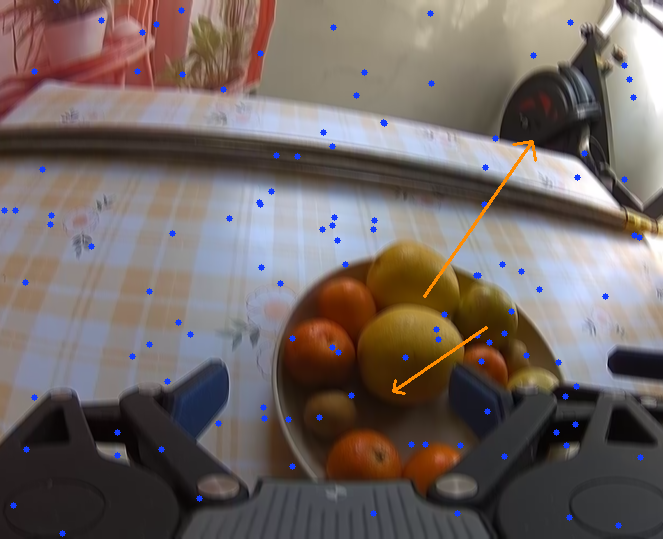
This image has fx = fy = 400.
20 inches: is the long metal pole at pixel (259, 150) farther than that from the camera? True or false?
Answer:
false
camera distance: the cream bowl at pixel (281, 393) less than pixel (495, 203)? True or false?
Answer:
true
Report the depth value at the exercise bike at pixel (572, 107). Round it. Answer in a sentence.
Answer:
The exercise bike at pixel (572, 107) appears at a camera distance of 41 inches.
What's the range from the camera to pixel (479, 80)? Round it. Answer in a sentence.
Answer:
The camera is separated from pixel (479, 80) by 56 inches.
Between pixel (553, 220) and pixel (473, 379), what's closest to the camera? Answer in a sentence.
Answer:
Of pixel (553, 220) and pixel (473, 379), the shallower in depth is pixel (473, 379).
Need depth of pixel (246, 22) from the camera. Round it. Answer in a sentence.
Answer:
The camera depth at pixel (246, 22) is 38 inches.
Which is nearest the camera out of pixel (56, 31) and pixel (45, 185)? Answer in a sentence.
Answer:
Measured from the camera, the closer of pixel (56, 31) and pixel (45, 185) is pixel (45, 185).
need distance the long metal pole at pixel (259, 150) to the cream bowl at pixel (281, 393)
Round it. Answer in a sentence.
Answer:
The Euclidean distance from the long metal pole at pixel (259, 150) to the cream bowl at pixel (281, 393) measures 9 inches.
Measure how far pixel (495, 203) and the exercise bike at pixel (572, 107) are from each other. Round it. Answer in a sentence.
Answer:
The estimated distance from the exercise bike at pixel (572, 107) to pixel (495, 203) is 37 inches.
